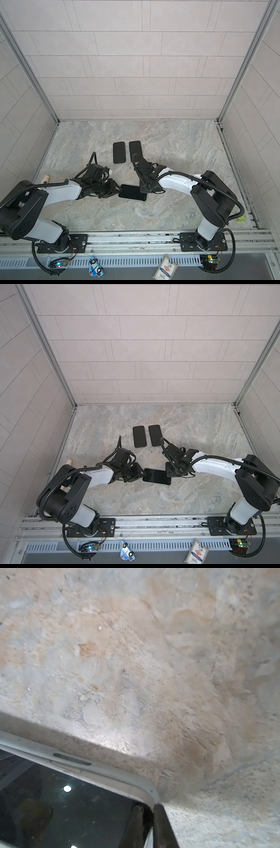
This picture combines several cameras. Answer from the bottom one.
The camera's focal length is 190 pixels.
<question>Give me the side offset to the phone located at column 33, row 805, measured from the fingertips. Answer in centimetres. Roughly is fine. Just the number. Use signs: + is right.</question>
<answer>-6</answer>
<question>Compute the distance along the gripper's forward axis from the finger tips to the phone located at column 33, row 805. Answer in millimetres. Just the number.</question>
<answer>17</answer>
